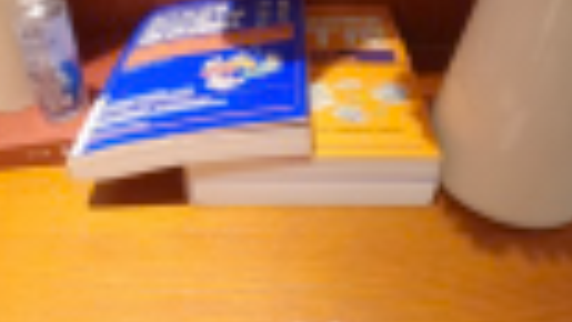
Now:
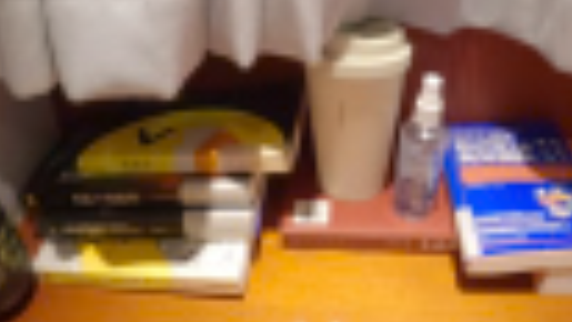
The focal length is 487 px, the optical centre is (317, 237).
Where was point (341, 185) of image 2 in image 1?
[0, 97]
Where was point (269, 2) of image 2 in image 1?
out of view
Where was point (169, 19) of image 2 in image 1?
out of view
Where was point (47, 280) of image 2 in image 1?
out of view
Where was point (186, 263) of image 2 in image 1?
out of view
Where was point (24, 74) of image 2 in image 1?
out of view
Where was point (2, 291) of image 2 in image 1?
out of view
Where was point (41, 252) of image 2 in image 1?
out of view
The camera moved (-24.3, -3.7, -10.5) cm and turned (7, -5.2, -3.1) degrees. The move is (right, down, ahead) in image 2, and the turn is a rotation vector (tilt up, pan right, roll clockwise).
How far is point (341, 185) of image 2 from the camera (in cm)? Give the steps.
In image 1: (0, 97)
Lens distortion: too large to triangulate
Depth ≈ 45.6 cm
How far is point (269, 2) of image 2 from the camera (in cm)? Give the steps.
In image 1: out of view, so can't triangulate
Depth ≈ 29.6 cm
